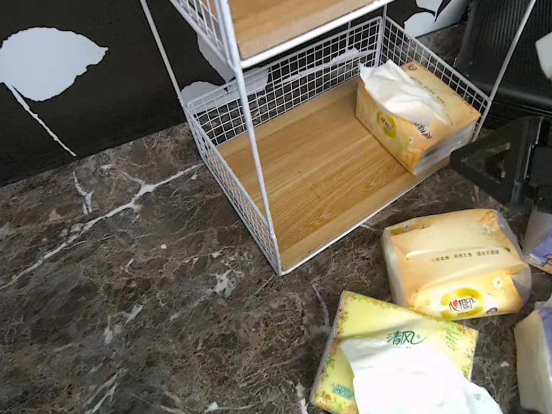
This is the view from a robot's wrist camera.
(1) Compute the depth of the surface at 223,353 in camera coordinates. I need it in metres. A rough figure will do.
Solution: Its depth is about 0.35 m.
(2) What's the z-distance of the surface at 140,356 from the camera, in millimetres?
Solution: Around 362 mm.
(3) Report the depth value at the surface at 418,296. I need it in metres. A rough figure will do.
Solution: 0.31 m.
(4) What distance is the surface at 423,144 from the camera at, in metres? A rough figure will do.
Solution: Close to 0.39 m.
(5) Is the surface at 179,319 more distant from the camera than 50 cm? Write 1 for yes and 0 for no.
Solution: 0
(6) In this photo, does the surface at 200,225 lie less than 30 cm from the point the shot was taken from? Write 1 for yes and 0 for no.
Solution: 0
